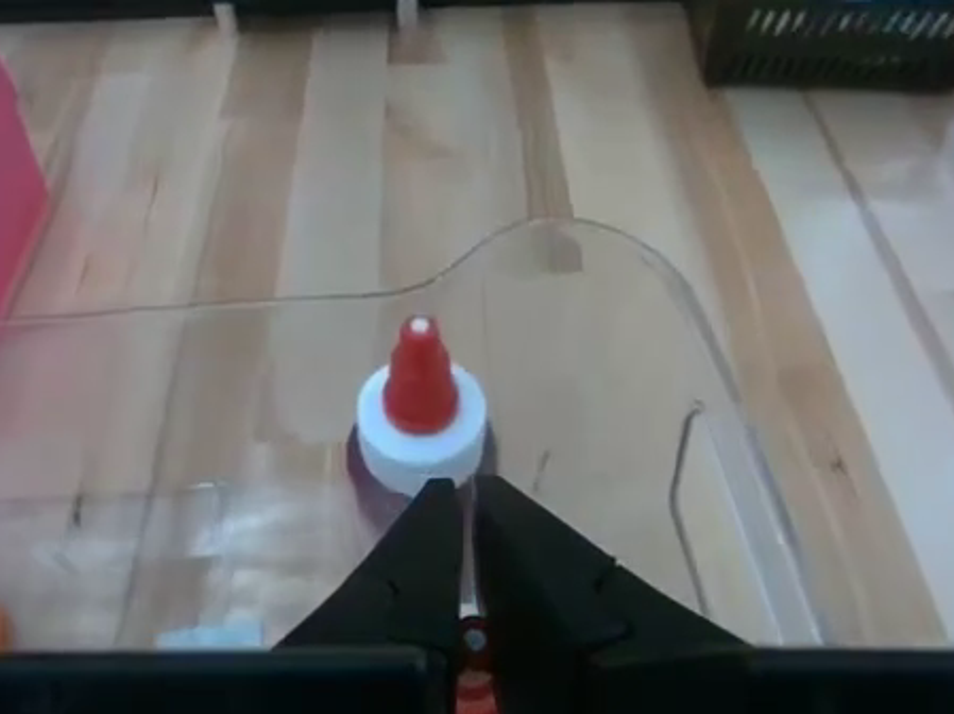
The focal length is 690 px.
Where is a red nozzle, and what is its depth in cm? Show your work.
Position in the image: (419, 385)
Edges: (389, 376), (451, 376)
Span in pixels = 451 − 389 = 62 px
True span ≈ 1.1 cm
Depth = focal length × true span / span in pixels = 690 × 1.1 / 62 = 12.2 cm
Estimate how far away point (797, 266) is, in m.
0.292
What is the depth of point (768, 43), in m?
0.334
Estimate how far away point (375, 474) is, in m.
0.144
